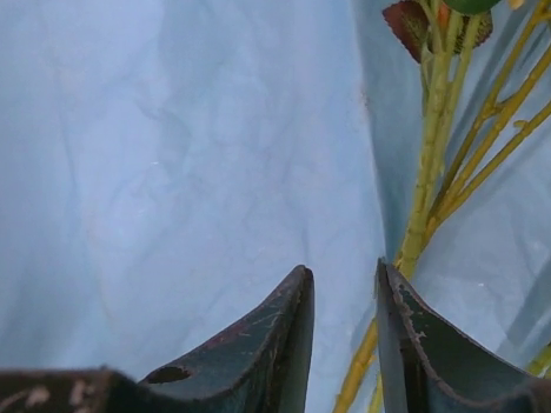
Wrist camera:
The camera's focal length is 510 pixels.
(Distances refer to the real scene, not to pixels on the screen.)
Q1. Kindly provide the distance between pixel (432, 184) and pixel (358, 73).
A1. roughly 0.054 m

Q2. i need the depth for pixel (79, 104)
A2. roughly 0.240 m

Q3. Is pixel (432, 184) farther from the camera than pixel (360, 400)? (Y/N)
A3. N

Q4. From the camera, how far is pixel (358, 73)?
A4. roughly 0.200 m

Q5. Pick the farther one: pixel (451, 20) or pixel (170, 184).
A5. pixel (170, 184)

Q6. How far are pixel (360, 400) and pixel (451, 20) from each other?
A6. roughly 0.157 m

